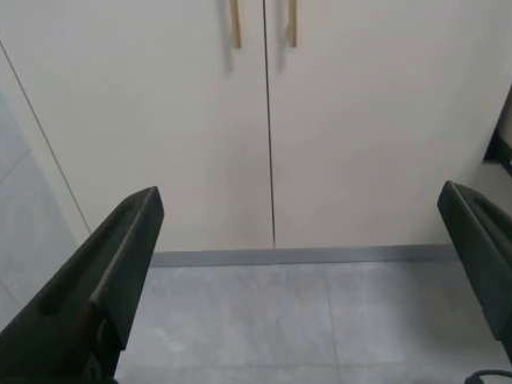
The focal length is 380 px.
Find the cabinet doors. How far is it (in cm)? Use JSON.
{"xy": [369, 116], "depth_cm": 67.8}
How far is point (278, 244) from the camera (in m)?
0.902
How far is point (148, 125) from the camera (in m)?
0.683
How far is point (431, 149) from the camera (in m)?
0.724
